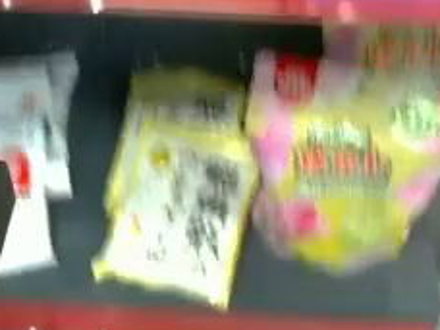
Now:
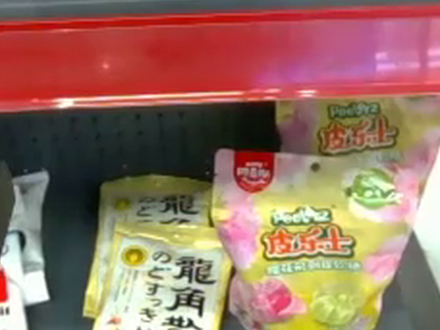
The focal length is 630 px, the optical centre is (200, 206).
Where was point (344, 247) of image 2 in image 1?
[379, 173]
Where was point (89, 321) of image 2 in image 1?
[110, 219]
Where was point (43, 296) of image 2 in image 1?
[66, 188]
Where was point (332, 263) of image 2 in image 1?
[365, 187]
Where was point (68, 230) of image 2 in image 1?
[94, 119]
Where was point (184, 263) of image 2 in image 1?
[211, 170]
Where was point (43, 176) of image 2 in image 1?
[71, 58]
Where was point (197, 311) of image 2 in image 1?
[220, 220]
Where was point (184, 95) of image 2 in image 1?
[233, 0]
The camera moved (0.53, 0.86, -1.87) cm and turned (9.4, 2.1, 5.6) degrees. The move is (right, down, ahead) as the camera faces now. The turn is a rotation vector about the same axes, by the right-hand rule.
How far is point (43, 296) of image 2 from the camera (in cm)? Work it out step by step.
Match in image 1: (66, 188)
Lens distortion: small
With the camera's turn undone = (66, 188) rotated by (-9.4, -2.1, -5.6) degrees = (44, 307)
Disparity in y = 307 − 296 = 11 px
Pixels from centre = 307 − 206 = 101 px
Depth = (focal length × move down − pixels from centre × move ahead) / disparity = (630 × 0.86 − 101 × (-1.87)) / 11 = (541.8 − (-188.87)) / 11 = 730.67 / 11 = 66.4 cm
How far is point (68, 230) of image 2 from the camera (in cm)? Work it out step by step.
Match in image 1: (94, 119)
Lens distortion: small
With the camera's turn undone = (94, 119) rotated by (-9.4, -2.1, -5.6) degrees = (68, 234)
Disparity in y = 234 − 230 = 4 px, too small to triangulate
Depth by eye ≈ 73.5 cm
